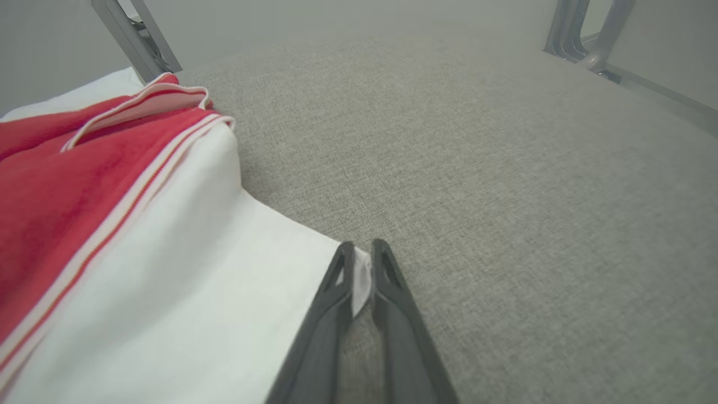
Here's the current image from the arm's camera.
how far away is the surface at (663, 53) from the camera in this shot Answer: Maybe 51.5 centimeters.
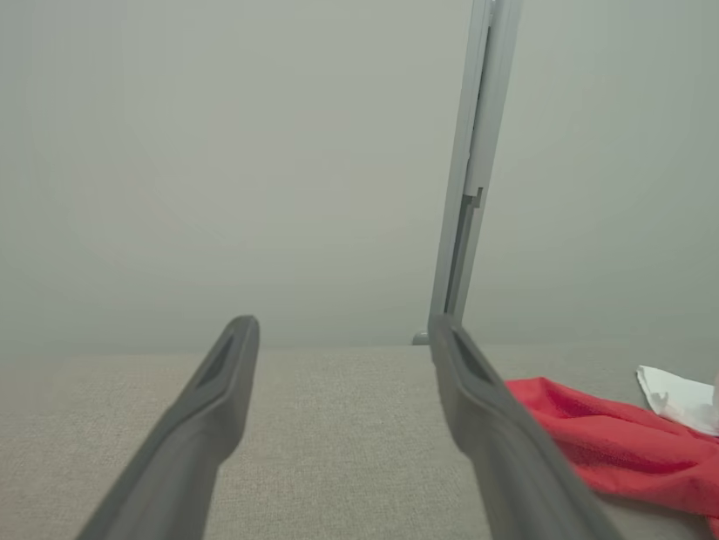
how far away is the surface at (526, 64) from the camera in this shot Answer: Maybe 64.1 centimeters.
